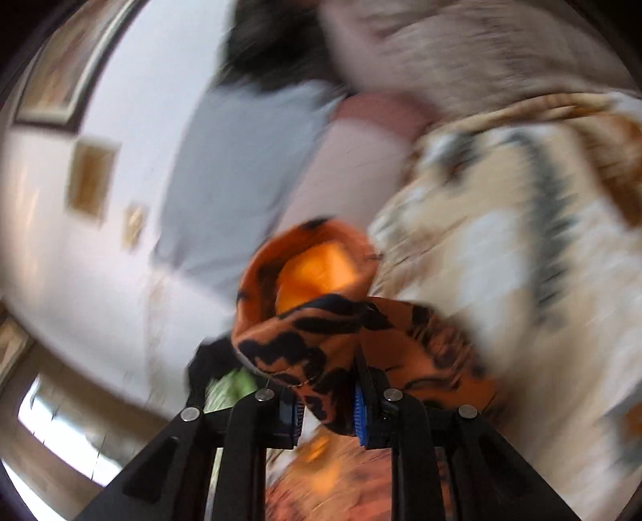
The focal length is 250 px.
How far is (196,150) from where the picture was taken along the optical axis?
53.1 cm

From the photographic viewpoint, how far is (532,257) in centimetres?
16.5

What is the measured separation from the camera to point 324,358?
0.076 m

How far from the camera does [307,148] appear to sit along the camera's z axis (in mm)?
507

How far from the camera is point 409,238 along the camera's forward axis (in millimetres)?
364

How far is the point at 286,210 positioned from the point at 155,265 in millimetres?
585

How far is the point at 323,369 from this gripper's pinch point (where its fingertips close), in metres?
0.053

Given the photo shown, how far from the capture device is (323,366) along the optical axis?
0.077 metres

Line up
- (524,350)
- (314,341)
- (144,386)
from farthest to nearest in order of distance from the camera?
(144,386)
(524,350)
(314,341)

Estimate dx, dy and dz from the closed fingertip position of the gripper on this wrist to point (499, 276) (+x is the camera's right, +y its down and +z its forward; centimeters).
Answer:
(16.9, -4.1, 6.8)

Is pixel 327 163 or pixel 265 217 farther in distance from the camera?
pixel 265 217

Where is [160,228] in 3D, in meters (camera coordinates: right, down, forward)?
(-0.516, -0.167, 0.635)

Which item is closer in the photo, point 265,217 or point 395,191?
point 395,191

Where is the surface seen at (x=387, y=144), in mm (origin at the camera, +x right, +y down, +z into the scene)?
(115, -256, 398)

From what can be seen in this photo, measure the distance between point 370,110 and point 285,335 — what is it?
1.652 ft

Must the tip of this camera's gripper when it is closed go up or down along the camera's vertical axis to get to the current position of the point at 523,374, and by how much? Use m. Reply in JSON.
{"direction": "down", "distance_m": 0.038}

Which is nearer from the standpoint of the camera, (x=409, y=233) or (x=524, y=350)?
(x=524, y=350)

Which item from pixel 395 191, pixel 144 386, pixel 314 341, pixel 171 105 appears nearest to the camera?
pixel 314 341

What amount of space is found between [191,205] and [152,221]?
0.258 meters

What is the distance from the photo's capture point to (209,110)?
1.608 feet

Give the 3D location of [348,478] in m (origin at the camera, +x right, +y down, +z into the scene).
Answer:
(0.032, 0.273, 0.260)

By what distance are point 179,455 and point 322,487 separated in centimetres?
37.7

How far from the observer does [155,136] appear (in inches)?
22.31

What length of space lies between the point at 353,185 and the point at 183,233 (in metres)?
0.492

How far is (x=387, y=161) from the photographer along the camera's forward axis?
40.7 centimetres

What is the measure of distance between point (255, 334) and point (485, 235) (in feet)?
0.849

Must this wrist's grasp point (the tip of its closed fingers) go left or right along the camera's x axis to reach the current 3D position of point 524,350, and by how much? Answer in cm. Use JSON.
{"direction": "right", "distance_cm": 16.2}
